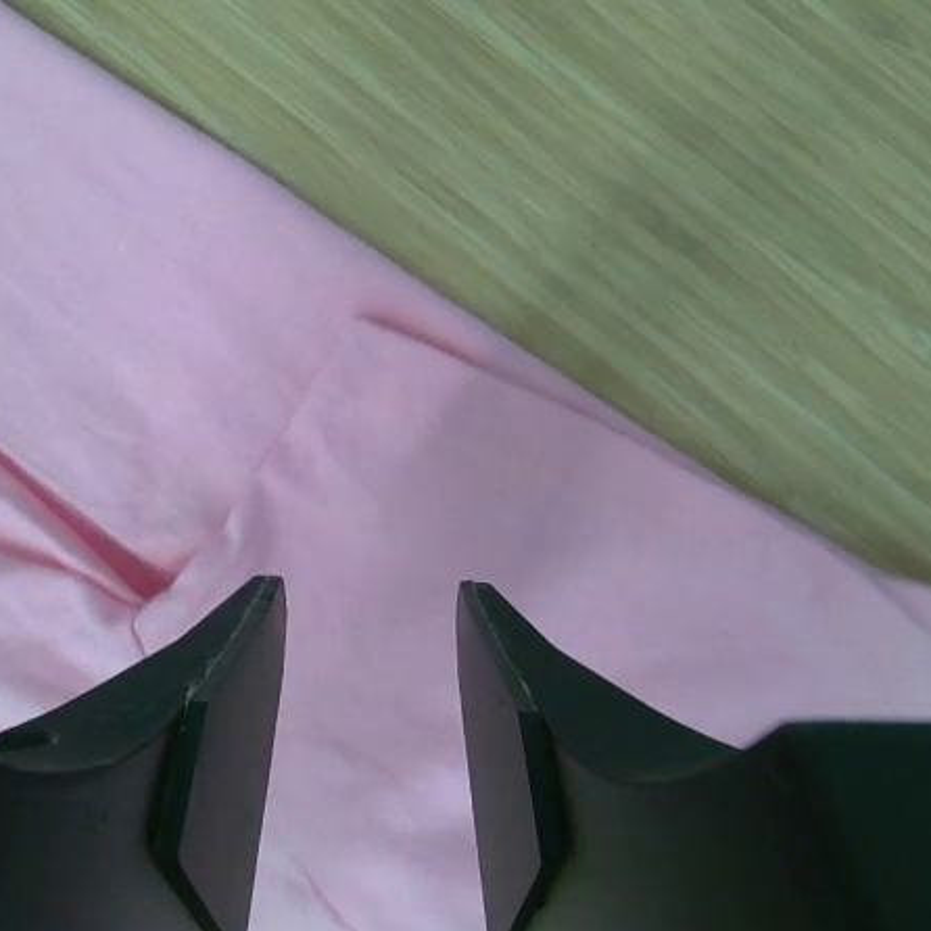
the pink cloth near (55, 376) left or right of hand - Left
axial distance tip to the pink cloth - 100 millimetres
